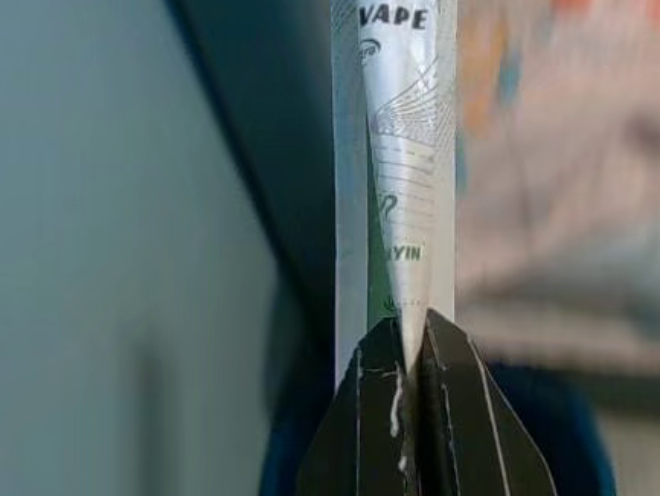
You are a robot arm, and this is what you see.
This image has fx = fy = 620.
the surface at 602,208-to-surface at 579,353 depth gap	10.2 centimeters
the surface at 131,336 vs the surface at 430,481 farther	the surface at 131,336
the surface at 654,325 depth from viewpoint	45.3 centimeters
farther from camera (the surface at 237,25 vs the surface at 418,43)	the surface at 237,25
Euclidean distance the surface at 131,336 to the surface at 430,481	30.6 centimeters
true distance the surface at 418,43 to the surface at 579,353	42.8 centimeters
